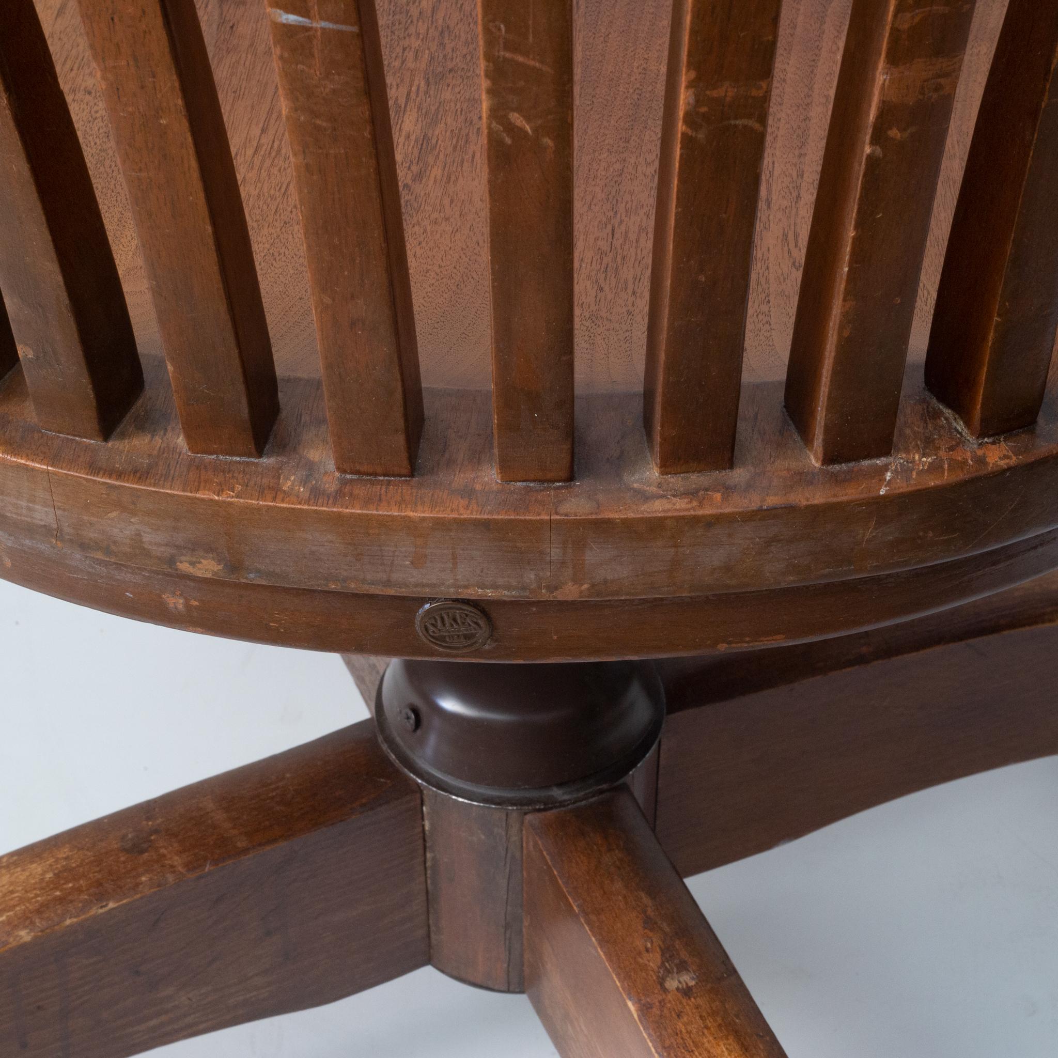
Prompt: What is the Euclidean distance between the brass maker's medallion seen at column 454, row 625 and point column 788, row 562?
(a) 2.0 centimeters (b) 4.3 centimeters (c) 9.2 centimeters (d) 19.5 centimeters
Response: (c)

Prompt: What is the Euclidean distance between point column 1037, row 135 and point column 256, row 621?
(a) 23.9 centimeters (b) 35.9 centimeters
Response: (a)

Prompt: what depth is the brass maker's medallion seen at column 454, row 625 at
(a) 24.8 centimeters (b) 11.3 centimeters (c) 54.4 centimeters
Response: (c)

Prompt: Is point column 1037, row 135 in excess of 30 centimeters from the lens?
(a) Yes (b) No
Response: (a)

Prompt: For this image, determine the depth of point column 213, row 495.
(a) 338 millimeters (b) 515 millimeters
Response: (b)

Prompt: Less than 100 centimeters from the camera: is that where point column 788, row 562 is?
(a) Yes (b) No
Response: (a)

